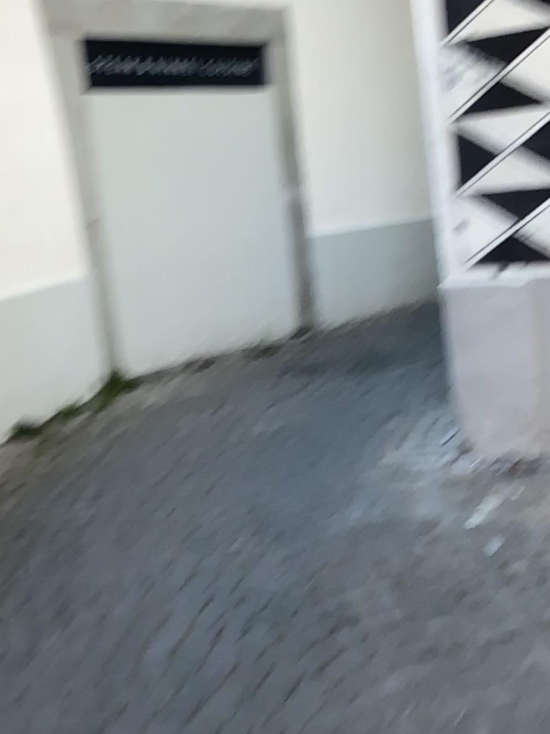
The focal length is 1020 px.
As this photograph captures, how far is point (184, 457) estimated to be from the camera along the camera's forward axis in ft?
13.2

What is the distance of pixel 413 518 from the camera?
3.24 m

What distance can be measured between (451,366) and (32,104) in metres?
2.50

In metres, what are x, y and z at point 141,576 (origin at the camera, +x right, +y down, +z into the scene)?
(-0.38, 0.59, 2.99)

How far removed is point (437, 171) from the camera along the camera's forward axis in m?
3.65

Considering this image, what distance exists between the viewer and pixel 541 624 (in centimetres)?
256

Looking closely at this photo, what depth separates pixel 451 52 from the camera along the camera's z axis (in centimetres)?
352

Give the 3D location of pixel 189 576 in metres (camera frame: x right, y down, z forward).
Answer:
(-0.24, 0.59, 2.97)

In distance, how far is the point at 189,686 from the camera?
7.94 ft

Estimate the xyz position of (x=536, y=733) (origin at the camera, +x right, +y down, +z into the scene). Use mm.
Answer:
(540, 750, 2150)

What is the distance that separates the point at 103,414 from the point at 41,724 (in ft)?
8.18

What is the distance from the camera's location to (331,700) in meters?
2.31

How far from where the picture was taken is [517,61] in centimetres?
339

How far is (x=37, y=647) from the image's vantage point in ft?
8.69
